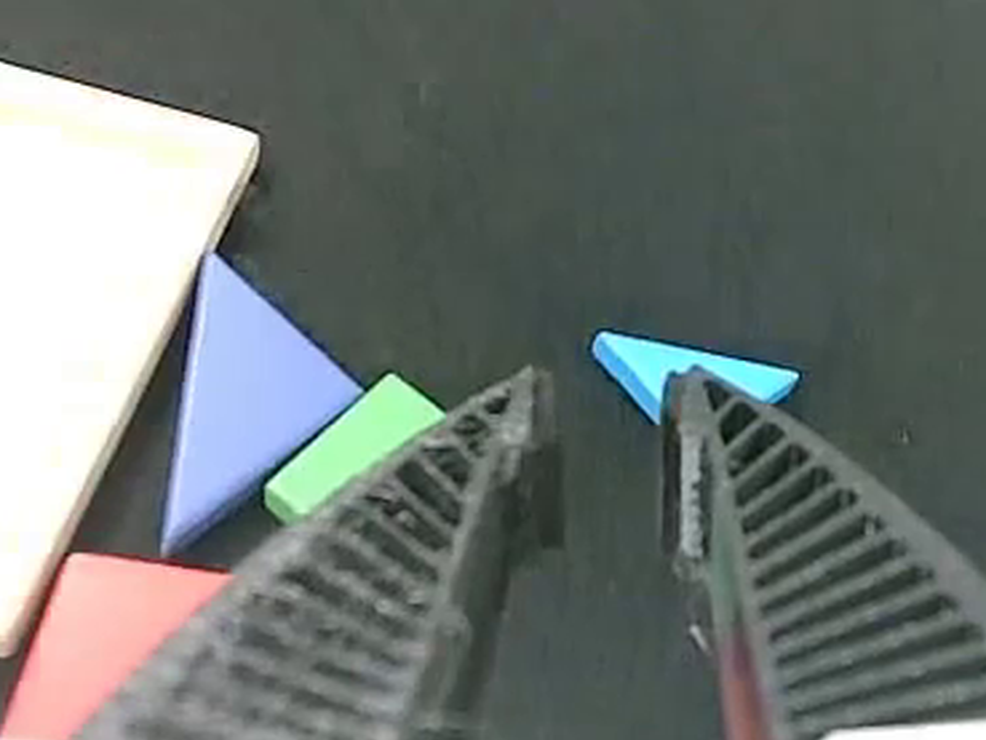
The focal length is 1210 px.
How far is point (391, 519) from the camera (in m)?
0.100
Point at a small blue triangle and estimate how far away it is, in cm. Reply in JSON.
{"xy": [265, 391], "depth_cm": 23.4}
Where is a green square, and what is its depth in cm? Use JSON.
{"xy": [388, 412], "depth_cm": 23.6}
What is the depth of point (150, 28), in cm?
28.8
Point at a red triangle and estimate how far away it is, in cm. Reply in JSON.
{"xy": [110, 613], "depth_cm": 20.0}
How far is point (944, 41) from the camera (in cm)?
36.4
